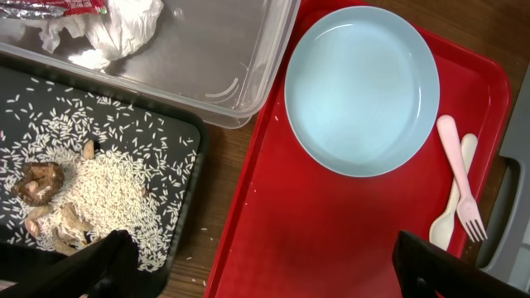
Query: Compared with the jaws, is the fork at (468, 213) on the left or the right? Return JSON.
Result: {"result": "right"}
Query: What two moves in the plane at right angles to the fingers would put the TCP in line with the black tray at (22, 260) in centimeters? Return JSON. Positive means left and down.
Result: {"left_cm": 23.3, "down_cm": 13.6}
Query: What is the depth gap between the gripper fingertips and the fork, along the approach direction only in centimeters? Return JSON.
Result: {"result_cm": 19.3}
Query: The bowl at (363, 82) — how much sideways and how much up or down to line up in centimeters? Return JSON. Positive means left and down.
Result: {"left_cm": -11.3, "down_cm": -0.6}
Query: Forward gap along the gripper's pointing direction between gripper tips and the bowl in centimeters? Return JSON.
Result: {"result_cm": 24.4}
